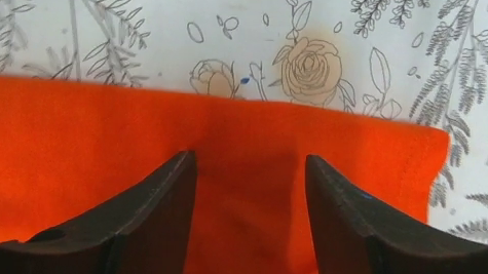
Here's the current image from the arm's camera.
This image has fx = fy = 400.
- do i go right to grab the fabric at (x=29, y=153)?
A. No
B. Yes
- A. No
